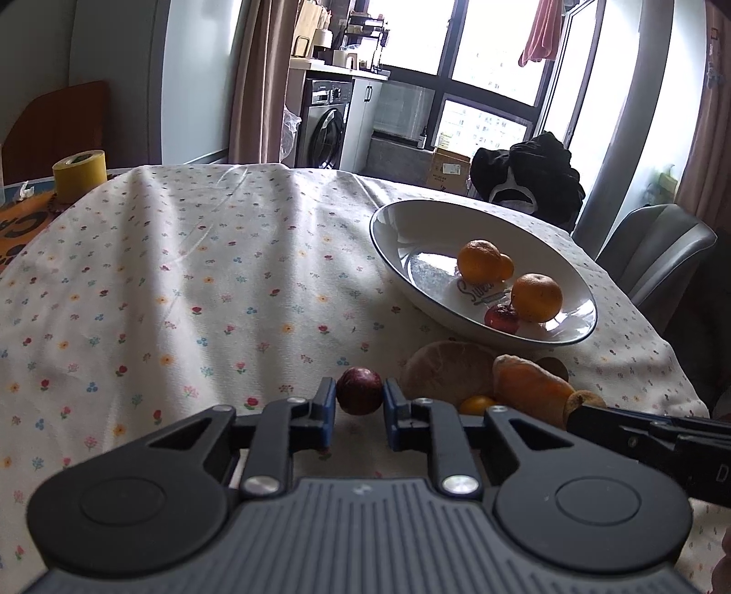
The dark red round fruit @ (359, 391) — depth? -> 5.3 inches
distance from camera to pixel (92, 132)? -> 24.0 inches
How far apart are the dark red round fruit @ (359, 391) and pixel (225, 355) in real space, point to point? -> 3.6 inches
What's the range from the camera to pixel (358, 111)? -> 80.2 inches
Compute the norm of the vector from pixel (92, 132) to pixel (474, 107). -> 101.5 inches
